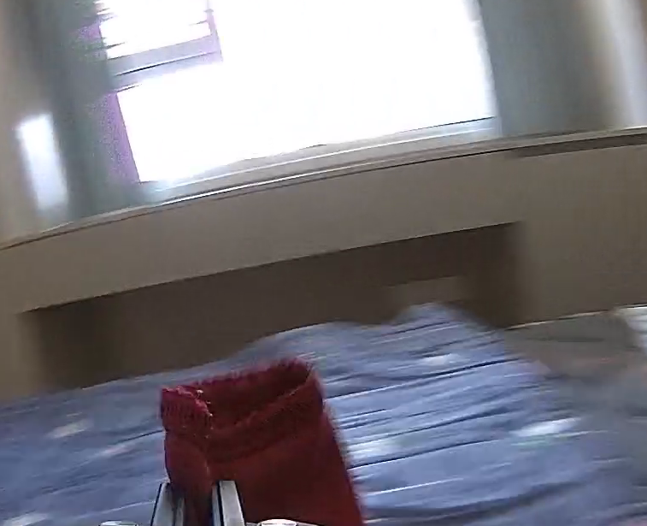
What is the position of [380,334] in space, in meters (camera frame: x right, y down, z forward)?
(0.094, 0.114, 1.031)

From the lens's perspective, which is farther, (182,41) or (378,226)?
(182,41)

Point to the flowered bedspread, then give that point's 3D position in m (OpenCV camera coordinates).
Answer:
[447, 389], at (0.157, 0.153, 0.777)

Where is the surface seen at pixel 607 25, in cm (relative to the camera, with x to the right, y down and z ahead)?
(87.6, -72.5, 170.4)

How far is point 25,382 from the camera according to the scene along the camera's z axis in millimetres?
1609

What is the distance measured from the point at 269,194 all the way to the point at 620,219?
3.067 feet

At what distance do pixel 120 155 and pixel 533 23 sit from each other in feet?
4.665

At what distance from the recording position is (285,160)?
207.9 cm

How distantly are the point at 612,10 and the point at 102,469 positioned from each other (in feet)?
5.808

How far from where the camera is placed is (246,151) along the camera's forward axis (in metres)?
2.096

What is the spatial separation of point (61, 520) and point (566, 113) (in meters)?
1.913

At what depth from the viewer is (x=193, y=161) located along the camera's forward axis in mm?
2095

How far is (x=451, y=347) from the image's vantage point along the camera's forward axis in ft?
3.006

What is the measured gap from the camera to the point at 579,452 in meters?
0.548

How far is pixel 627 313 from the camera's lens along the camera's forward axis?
1.047 meters

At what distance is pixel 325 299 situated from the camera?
1.775 meters

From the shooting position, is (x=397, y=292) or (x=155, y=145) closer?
(x=397, y=292)

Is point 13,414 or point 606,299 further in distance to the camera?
point 606,299
